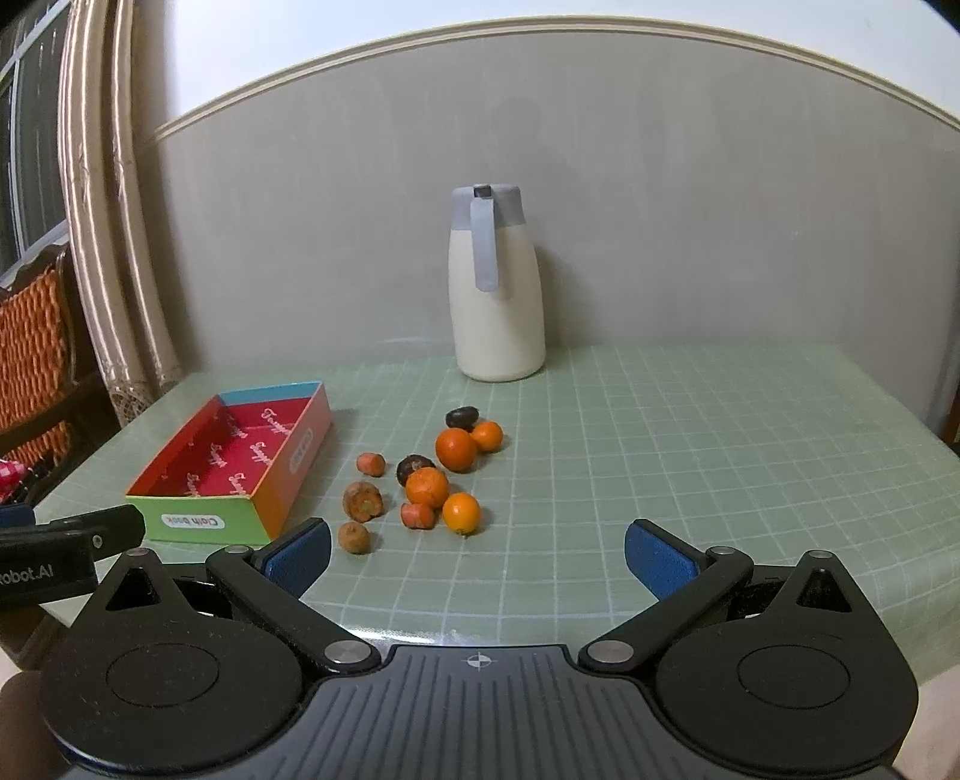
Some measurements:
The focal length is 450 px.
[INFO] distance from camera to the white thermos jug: 0.500 metres.
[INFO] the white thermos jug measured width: 0.118 metres.
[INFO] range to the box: 0.446 metres.
